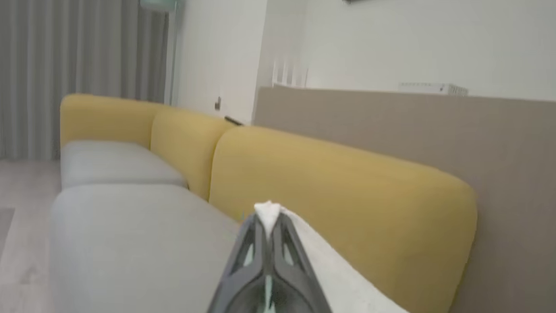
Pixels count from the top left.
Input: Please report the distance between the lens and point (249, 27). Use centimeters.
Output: 199.0 cm
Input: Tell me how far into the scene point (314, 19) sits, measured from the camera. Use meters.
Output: 1.958 m
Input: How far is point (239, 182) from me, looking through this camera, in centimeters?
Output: 136.5 cm
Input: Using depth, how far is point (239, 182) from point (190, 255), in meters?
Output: 0.577 m
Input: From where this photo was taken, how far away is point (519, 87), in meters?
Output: 1.107 m
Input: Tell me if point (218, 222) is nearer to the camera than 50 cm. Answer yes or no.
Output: No
